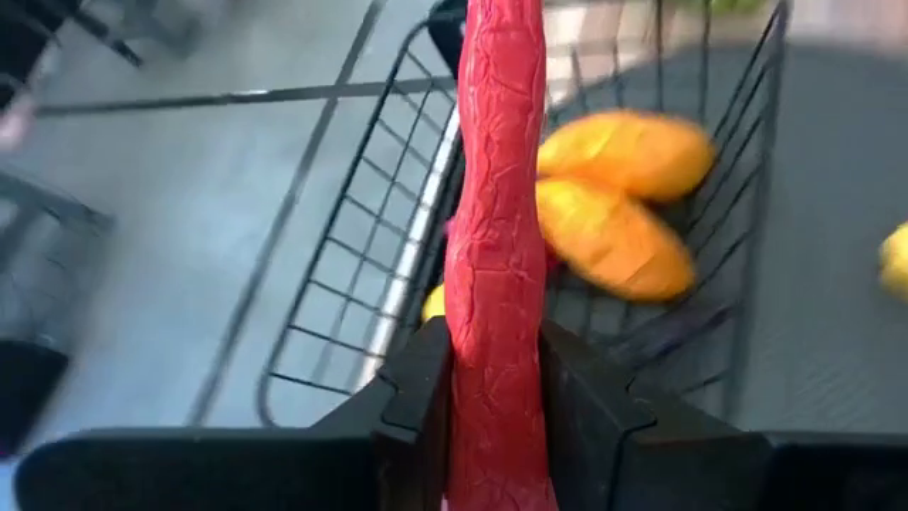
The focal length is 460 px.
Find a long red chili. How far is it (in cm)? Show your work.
Pixel: (495, 169)
Endpoints: (446, 255), (545, 255)
Span in pixels = 545 - 446 = 99 px
True span ≈ 2.0 cm
Distance from the camera = focal length × true span / span in pixels = 460 × 2.0 / 99 = 9.3 cm
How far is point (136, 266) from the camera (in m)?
2.149
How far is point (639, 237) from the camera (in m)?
0.269
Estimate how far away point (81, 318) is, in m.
2.175
